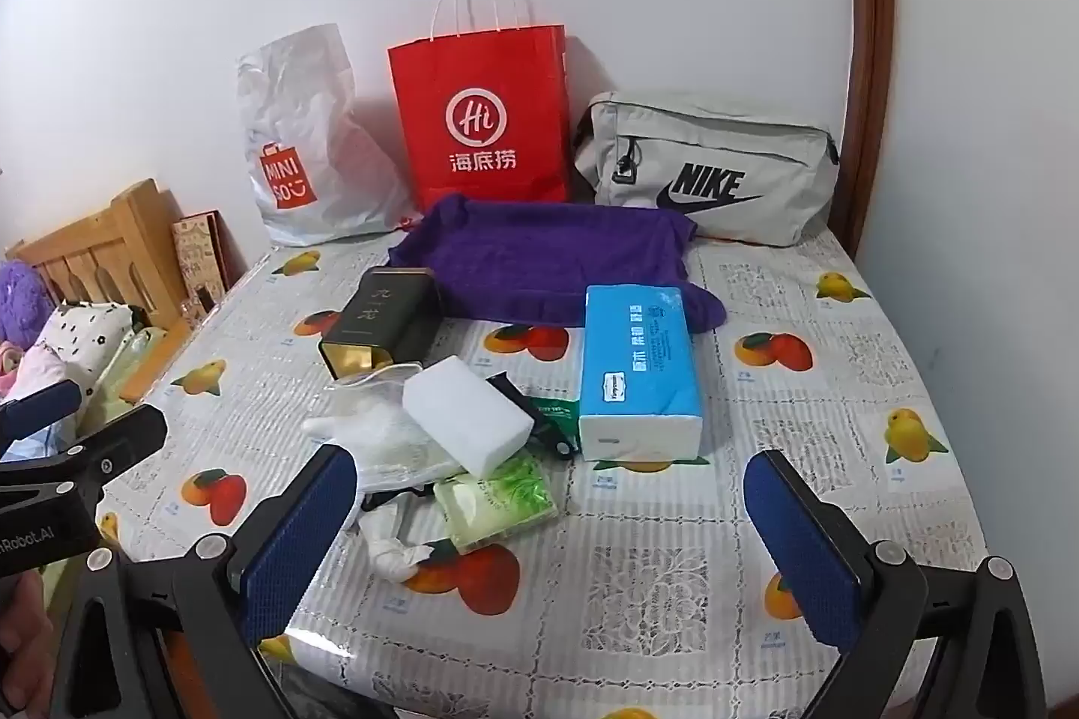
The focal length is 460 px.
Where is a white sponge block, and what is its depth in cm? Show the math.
Pixel: (450, 402)
Edge pixels: (438, 443), (489, 384)
Apparent size = √((489 - 438)² + (443 - 384)²) = 78 px
Real size ≈ 5.4 cm
Distance from the camera = focal length × real size / apparent size = 460 × 5.4 / 78 = 31.8 cm
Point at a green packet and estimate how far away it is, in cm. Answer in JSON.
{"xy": [492, 507], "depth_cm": 28.4}
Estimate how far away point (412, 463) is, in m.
0.299
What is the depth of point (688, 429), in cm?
31.0
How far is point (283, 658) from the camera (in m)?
0.213
